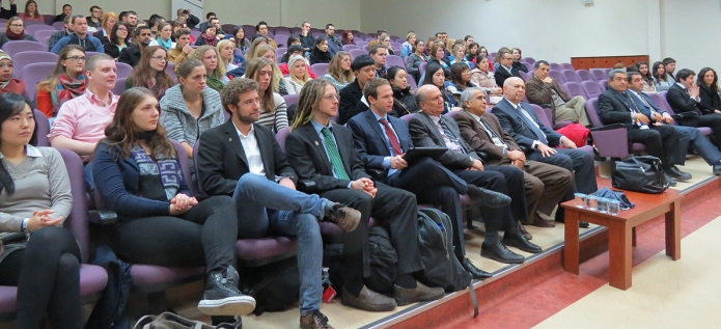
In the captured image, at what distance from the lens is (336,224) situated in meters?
1.85

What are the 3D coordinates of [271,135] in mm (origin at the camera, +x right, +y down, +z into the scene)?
(-392, -128, 2170)

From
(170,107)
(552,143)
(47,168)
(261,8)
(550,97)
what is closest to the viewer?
(47,168)

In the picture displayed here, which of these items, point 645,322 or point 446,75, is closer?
point 645,322

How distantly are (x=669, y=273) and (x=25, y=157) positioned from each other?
2.82 metres

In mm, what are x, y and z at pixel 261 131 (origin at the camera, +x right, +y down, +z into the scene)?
(-426, -143, 2133)

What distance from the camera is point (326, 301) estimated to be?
6.41 feet

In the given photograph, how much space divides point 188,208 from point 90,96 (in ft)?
3.02

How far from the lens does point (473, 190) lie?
233 centimetres

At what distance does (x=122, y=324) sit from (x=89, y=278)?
186 millimetres

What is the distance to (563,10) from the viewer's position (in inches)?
341

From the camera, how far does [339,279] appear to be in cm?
198

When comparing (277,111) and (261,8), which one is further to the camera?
(261,8)

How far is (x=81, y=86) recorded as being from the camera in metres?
2.62

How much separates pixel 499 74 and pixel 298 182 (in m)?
3.98

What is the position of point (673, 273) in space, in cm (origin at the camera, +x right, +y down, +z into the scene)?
(155, 54, 244)

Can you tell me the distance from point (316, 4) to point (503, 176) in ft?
31.8

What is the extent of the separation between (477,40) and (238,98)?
8.84 meters

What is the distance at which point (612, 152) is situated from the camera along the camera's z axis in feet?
12.1

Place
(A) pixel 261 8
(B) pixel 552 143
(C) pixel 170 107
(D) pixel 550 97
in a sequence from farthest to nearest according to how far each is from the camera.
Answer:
1. (A) pixel 261 8
2. (D) pixel 550 97
3. (B) pixel 552 143
4. (C) pixel 170 107

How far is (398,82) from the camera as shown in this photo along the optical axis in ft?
11.1

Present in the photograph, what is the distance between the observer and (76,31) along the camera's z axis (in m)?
4.41

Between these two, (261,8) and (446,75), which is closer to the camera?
(446,75)
